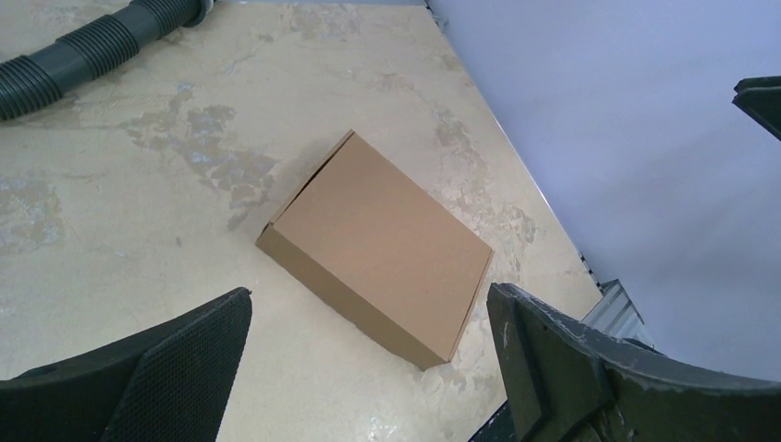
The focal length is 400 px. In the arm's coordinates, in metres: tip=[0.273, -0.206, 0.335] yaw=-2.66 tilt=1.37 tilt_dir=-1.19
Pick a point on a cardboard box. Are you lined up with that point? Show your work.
Cardboard box: pixel (362, 235)
Where the gripper would land if lowered straight down: (235, 384)
Gap right in the image: about 0.102 m
Gap up in the image: about 0.165 m
Image right, in the arm's axes = (cos(yaw), sin(yaw)) = (cos(-2.66), sin(-2.66)) = (-0.886, -0.463)
Image up, in the arm's axes = (-sin(yaw), cos(yaw)) = (0.463, -0.886)
Move = gap right * image right + gap up * image up = 0.102 * (-0.886, -0.463) + 0.165 * (0.463, -0.886) = (-0.014, -0.193) m
Goal = tip + move = (0.273, -0.206) + (-0.014, -0.193) = (0.259, -0.399) m
Distance to move = sqrt((-0.014)^2 + (-0.193)^2) = 0.194 m
Lined up (within 0.02 m)? 0.194 >= 0.02, so no
